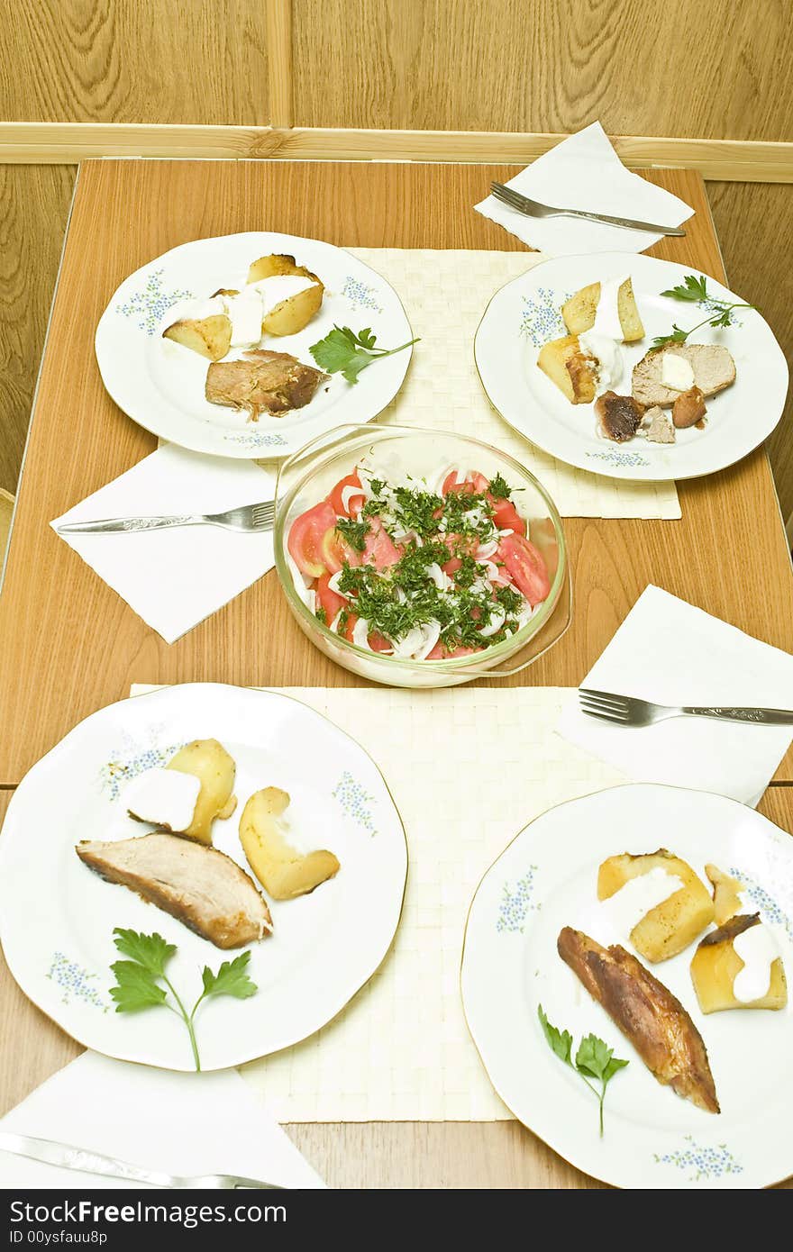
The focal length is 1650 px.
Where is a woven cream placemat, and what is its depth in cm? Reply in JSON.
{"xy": [451, 848], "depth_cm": 104.4}
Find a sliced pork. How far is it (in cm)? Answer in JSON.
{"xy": [186, 884], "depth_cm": 98.9}
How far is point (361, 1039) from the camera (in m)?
0.97
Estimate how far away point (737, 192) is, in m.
1.65
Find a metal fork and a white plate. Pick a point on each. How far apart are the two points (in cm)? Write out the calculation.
Metal fork: pixel (223, 520), depth ≈ 117.6 cm
White plate: pixel (182, 371), depth ≈ 124.4 cm
Offset across the image ≈ 12.3 cm
Depth offset = 124.4 - 117.6 = 6.8 cm
Distance = √(offset across the image² + depth offset²) = √(12.3² + 6.8²) = 14.1 cm
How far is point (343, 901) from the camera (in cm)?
99.5
